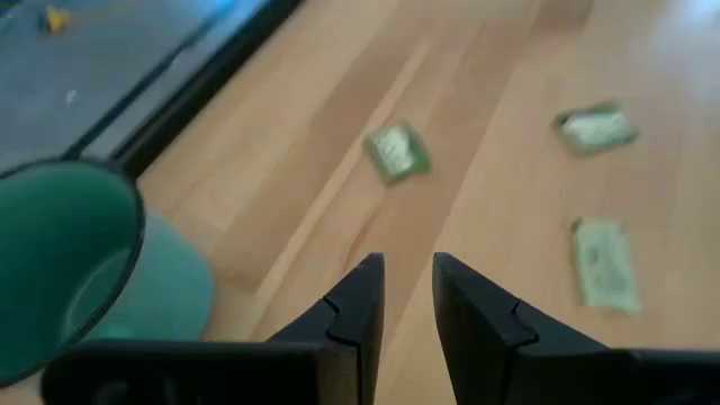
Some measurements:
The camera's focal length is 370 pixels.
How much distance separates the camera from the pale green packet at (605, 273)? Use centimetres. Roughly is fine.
23 centimetres or so.
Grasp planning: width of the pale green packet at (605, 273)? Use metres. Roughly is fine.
About 0.04 metres, judging by the image.
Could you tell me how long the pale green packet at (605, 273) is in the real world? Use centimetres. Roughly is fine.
around 6 centimetres
